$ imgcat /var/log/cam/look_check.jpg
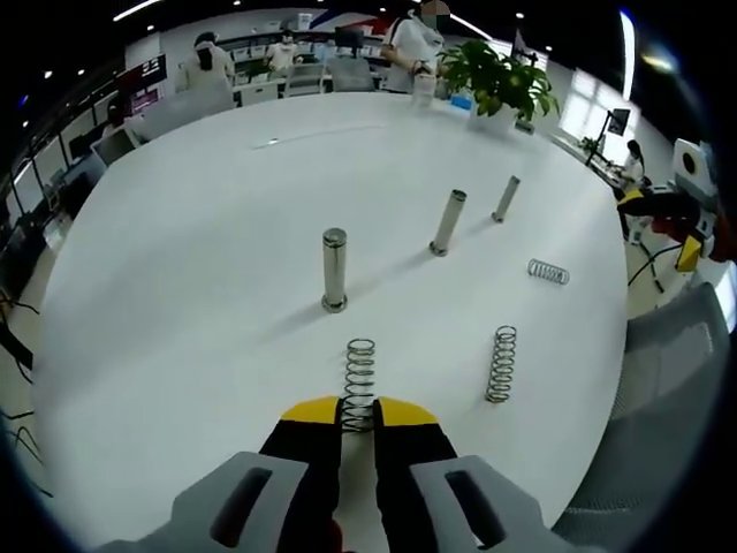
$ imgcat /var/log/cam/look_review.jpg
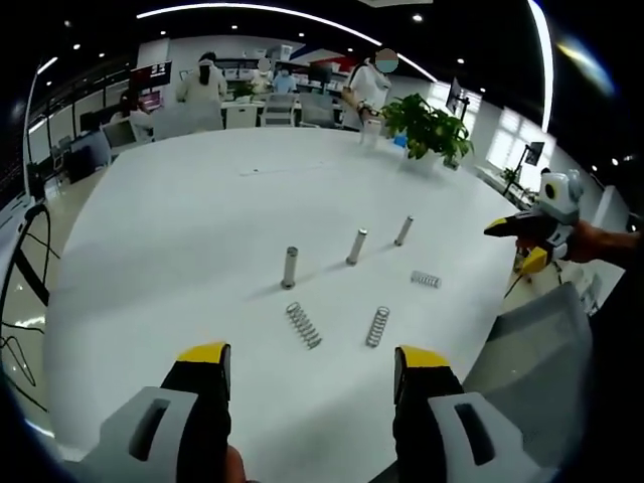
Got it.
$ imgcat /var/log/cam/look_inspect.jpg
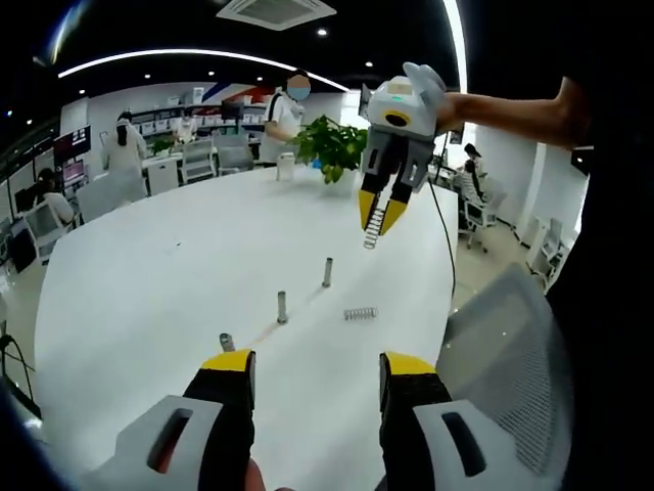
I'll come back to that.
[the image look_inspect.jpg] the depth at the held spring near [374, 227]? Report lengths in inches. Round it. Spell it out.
ten inches
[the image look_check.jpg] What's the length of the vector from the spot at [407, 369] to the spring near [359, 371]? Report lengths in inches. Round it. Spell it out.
one inch
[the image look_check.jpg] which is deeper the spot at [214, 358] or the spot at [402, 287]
the spot at [402, 287]
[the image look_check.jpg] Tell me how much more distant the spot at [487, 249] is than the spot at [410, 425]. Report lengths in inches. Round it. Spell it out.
five inches
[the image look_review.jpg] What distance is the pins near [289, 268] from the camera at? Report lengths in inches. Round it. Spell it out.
nine inches
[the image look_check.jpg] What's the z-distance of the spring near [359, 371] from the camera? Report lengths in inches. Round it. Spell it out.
five inches
